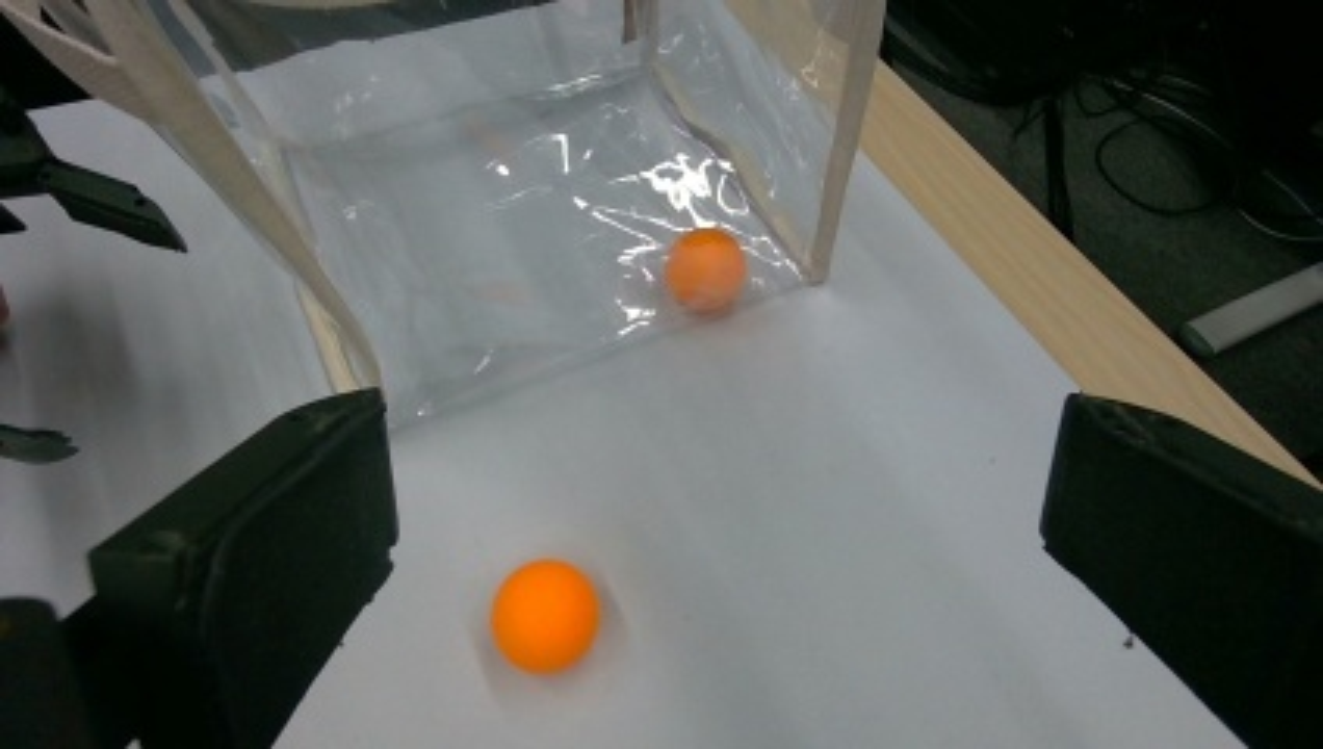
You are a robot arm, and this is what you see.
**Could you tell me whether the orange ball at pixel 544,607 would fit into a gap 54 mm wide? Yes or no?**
yes

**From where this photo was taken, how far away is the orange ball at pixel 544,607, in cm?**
It's roughly 23.6 cm from the lens.

